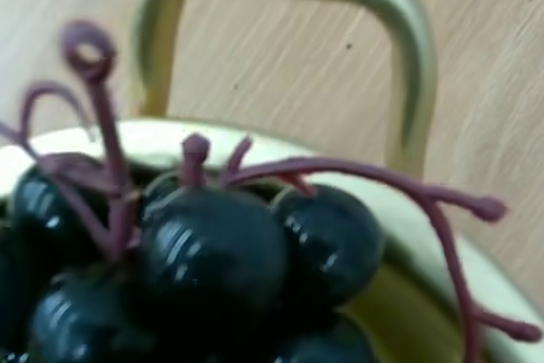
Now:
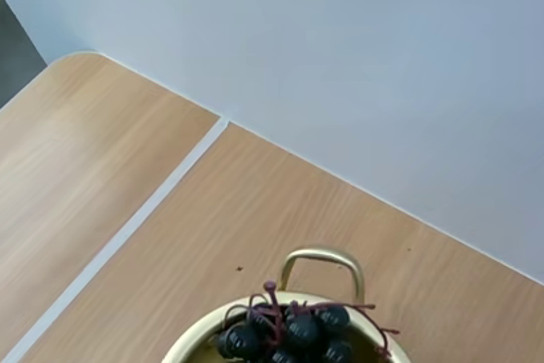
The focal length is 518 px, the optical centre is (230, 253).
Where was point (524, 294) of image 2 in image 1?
out of view
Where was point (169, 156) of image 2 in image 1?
out of view
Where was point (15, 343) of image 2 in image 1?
out of view
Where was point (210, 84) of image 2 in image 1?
out of view
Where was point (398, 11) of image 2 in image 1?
out of view
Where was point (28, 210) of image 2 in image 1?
out of view
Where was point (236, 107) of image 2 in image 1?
out of view
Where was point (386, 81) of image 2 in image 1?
out of view
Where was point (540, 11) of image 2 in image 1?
out of view
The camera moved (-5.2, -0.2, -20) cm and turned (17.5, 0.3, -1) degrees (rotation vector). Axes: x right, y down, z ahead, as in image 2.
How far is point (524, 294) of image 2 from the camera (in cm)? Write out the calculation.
In image 1: out of view, so can't triangulate
Depth ≈ 37.8 cm
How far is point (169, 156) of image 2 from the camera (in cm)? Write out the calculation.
In image 1: out of view, so can't triangulate
Depth ≈ 48.4 cm
